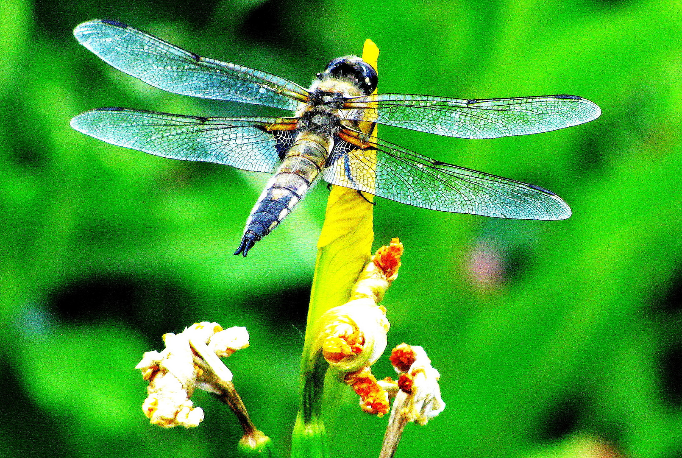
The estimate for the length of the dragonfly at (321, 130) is 3.1in.
